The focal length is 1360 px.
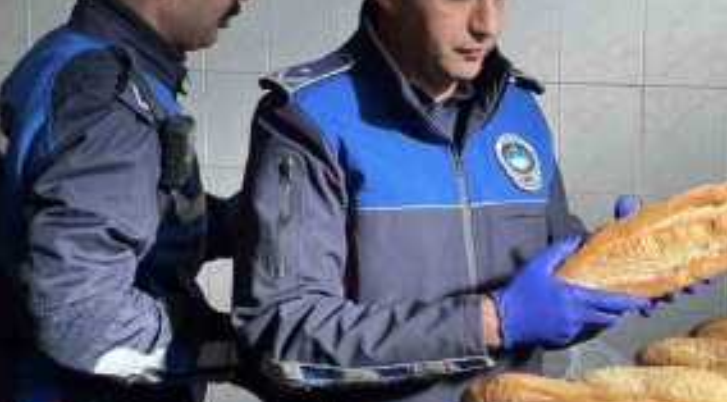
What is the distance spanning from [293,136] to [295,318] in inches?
9.9

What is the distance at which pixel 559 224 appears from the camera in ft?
6.88

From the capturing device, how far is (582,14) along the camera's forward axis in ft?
10.2

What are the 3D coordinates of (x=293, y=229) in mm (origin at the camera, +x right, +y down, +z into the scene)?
(-87, 36, 1751)

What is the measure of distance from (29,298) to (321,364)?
0.44 metres

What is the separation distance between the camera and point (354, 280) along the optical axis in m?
1.87

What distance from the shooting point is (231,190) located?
3.77 meters

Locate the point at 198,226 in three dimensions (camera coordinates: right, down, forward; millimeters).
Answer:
(-254, 40, 2173)

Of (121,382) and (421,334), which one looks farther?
(121,382)

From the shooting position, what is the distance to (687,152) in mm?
2988

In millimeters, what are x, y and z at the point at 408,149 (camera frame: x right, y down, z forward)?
(62, -70, 1876)

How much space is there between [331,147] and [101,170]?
1.08ft

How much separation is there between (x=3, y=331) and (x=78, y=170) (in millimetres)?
341

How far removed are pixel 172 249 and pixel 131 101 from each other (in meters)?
0.26

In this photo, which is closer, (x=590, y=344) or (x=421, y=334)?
(x=421, y=334)

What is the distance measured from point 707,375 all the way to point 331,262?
0.59 metres

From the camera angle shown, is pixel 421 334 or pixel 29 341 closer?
pixel 421 334

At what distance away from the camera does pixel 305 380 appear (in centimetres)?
172

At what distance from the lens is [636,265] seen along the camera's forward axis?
5.51ft

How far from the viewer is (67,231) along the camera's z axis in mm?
1865

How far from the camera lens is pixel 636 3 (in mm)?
3020
